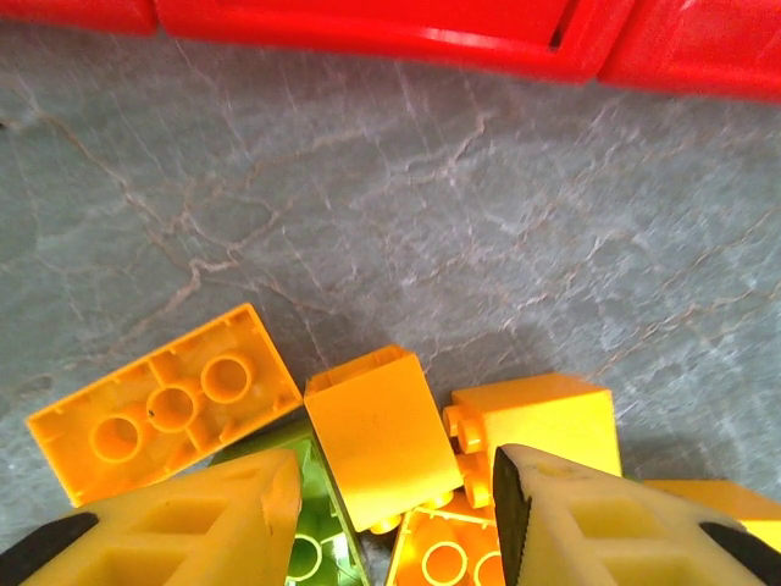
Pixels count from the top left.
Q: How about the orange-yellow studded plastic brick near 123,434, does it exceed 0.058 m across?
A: nope
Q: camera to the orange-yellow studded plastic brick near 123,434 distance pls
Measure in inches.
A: Depth: 5.1 in.
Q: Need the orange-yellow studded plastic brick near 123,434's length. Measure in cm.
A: around 6.5 cm
